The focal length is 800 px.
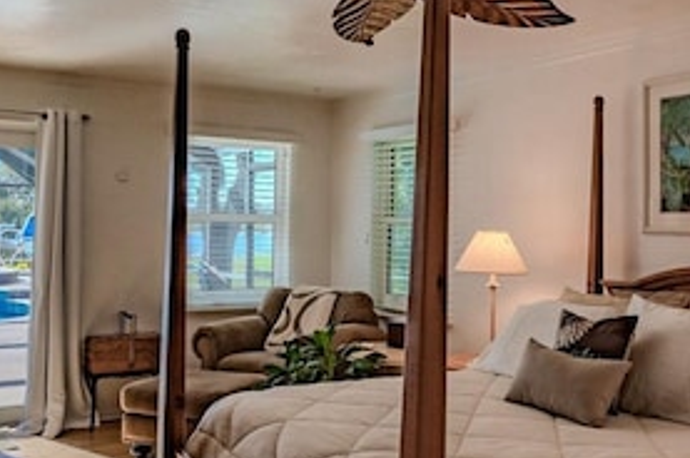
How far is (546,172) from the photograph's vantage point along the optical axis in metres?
4.52

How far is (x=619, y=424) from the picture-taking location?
2.63m

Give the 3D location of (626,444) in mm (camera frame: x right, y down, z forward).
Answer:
(843, 645, 2337)

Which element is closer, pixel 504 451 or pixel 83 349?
pixel 504 451

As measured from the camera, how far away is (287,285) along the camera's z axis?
21.5 feet

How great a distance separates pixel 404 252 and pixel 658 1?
2.84 meters

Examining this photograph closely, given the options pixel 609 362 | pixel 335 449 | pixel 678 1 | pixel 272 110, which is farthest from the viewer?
pixel 272 110

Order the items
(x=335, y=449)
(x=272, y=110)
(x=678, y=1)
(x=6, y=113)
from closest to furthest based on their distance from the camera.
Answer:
(x=335, y=449) < (x=678, y=1) < (x=6, y=113) < (x=272, y=110)

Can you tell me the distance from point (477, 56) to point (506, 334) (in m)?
1.93

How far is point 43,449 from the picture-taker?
4945 mm

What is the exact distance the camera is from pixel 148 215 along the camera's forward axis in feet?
19.1

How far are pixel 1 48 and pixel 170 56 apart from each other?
37.9 inches

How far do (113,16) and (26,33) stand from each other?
710 millimetres

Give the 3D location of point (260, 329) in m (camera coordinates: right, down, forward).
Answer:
(-0.58, 0.70, 5.48)

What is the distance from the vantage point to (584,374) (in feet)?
8.87

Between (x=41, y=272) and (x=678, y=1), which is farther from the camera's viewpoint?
(x=41, y=272)

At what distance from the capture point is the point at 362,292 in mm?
5814

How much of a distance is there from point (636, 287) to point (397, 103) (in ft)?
8.49

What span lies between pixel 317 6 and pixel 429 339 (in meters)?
2.55

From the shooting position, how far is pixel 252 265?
6425 millimetres

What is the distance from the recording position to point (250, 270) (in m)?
6.41

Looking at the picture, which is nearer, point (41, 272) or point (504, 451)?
point (504, 451)

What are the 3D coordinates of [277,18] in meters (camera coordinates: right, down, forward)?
(-0.33, -1.04, 3.99)
